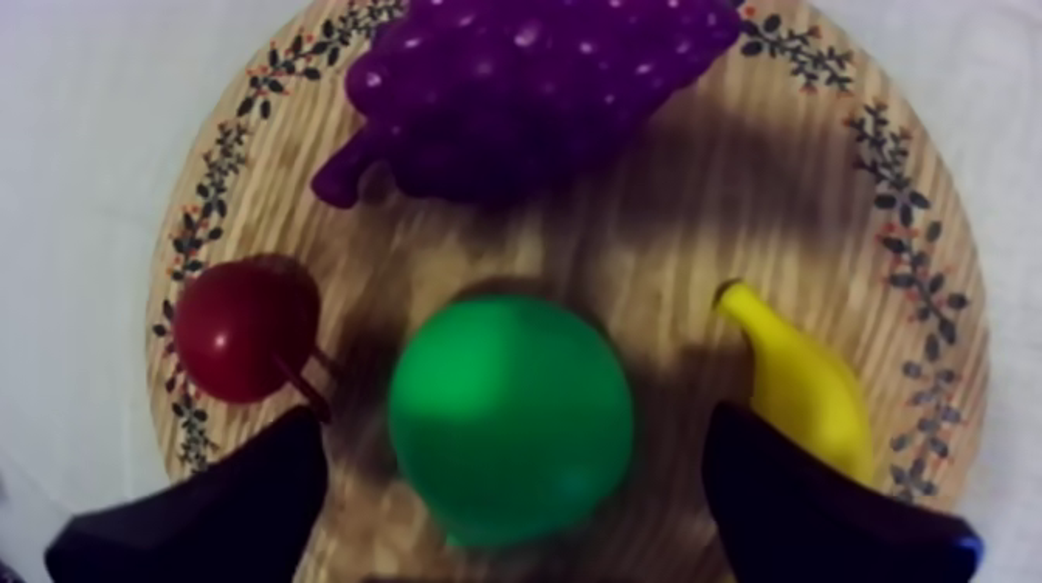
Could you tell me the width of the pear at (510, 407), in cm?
6.1 cm
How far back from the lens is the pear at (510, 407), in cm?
13.4 cm
